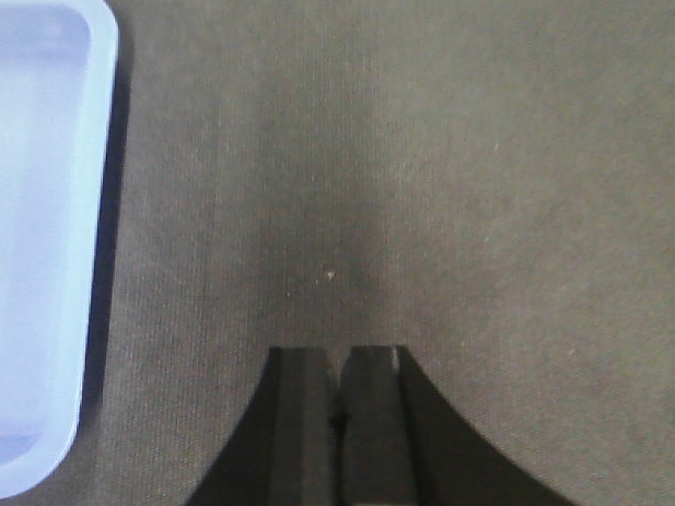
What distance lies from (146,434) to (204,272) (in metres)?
0.086

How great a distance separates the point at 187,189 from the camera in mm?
302

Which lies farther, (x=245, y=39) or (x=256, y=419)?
(x=245, y=39)

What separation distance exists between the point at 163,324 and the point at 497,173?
0.202 metres

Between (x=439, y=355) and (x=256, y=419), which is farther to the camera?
(x=439, y=355)

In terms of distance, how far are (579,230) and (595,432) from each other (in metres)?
0.106

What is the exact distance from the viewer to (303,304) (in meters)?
0.290

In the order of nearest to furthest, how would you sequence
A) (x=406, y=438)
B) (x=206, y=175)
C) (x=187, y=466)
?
(x=406, y=438) < (x=187, y=466) < (x=206, y=175)

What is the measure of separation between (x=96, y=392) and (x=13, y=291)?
72mm

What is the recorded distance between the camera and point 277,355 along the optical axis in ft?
0.349

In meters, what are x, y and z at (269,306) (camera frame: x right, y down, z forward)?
(-0.036, 0.029, 0.289)

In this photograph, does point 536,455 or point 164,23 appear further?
point 164,23

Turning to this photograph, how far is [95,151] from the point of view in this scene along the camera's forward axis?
0.277 metres

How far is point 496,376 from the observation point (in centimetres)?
28.6

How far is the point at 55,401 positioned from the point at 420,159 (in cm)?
22.3

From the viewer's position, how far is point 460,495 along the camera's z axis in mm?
66

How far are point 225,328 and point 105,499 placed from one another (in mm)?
99

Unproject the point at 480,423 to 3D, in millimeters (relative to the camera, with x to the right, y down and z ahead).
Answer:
(72, 86, 277)

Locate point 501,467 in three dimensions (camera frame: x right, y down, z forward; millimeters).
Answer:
(22, 28, 73)

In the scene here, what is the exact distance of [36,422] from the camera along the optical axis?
0.278 metres

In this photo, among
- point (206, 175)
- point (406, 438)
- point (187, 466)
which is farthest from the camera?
point (206, 175)

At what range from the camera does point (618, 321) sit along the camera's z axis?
0.291m

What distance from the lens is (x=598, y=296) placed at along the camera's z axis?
0.965 feet
